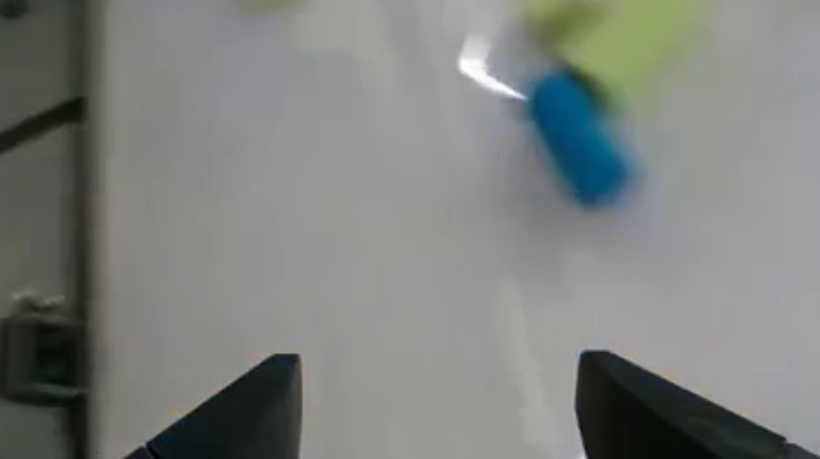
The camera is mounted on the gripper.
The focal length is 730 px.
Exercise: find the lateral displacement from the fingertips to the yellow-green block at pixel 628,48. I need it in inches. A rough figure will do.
right 4

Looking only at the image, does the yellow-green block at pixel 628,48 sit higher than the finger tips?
yes

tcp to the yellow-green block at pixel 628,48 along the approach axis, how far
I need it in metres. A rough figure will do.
0.25

